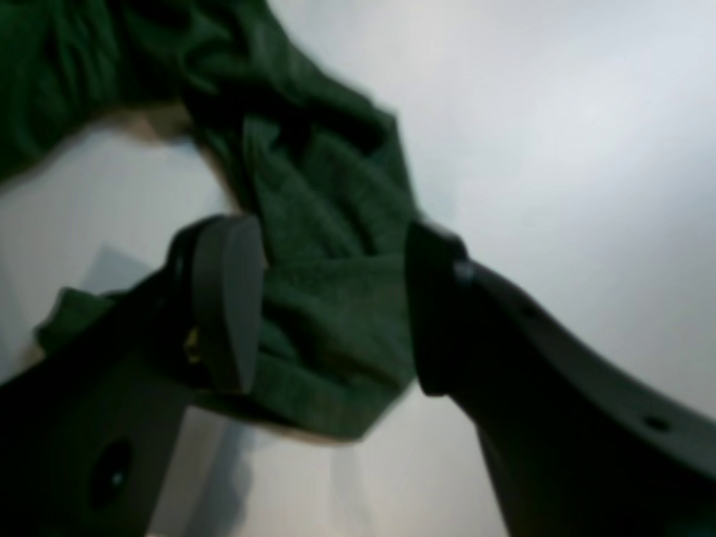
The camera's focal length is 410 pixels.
When you look at this photo, can you tell me which of the two, the surface at (697, 308) or the surface at (140, 378), is positioned farther away from the camera that took it? -> I'd go with the surface at (697, 308).
Determine whether the surface at (29, 313) is located at a distance greater than 30 cm from the camera. (yes/no) -> no
In the actual world, the surface at (697, 308) is how far from the surface at (140, 378)? Round it. -> My estimate is 27 cm.
Compute the depth of the surface at (345, 154) in camera coordinates. Round it. -> 21 cm from the camera.
how far is it the surface at (29, 313) to the surface at (345, 154)
Round it. -> roughly 19 cm
For this image, determine the depth of the surface at (251, 465). Round it. -> It's about 21 cm away.
